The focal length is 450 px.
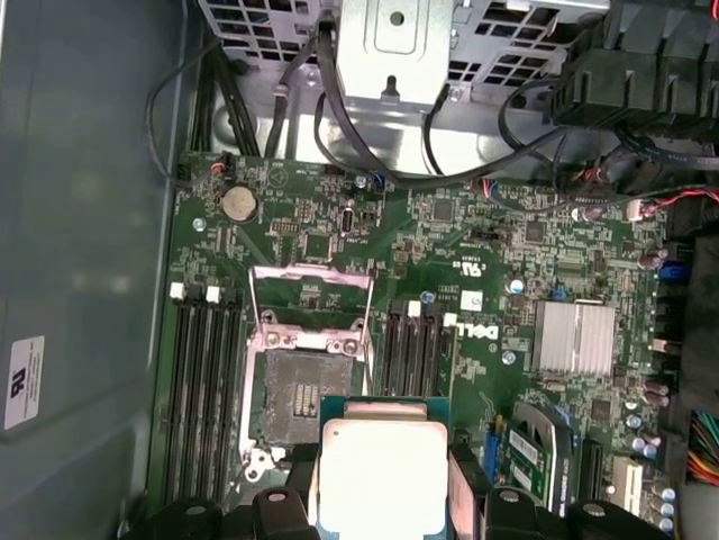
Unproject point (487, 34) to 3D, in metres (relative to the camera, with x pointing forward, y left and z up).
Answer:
(0.226, -0.066, 0.123)

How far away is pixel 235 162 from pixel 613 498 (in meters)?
0.306

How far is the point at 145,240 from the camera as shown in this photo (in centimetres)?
24.1

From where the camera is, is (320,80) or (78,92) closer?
(78,92)

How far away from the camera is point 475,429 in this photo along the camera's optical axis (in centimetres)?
27.2

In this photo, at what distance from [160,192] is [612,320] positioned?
0.275m

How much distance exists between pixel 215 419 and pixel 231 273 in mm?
87

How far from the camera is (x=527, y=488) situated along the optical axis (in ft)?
0.715

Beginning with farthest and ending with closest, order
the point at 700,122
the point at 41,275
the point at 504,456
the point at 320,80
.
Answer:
1. the point at 320,80
2. the point at 504,456
3. the point at 700,122
4. the point at 41,275

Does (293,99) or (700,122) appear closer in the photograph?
(700,122)

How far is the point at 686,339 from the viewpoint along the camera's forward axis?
24.7 cm

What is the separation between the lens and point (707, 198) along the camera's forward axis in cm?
24.9

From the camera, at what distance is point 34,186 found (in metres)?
0.149

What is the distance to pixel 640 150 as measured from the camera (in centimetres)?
21.6

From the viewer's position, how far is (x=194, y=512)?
0.098 metres

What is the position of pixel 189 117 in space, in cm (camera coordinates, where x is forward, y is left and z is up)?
(27.8, 10.5, 9.8)

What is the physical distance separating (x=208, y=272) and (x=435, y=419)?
0.172 meters

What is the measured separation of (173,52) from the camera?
251 mm

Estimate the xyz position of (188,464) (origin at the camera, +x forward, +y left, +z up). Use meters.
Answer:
(0.264, 0.101, -0.113)

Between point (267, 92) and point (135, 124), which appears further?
point (267, 92)

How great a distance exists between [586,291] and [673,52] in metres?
0.134

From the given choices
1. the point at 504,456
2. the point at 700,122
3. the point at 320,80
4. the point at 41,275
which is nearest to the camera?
the point at 41,275

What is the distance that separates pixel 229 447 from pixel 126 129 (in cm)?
18.3
